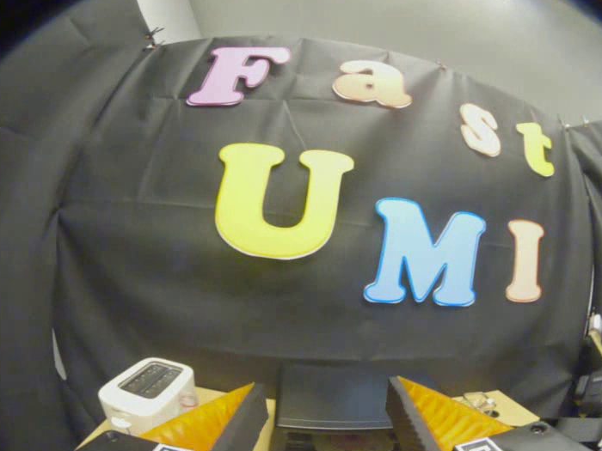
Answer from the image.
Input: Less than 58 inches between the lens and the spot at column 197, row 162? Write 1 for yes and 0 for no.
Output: 1
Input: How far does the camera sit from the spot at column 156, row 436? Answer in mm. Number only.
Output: 67
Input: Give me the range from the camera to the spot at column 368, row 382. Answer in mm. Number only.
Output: 453
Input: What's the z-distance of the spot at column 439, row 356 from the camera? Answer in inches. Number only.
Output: 25.2
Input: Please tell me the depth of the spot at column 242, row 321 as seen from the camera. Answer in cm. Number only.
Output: 64.1
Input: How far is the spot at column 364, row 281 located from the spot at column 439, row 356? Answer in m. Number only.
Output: 0.360
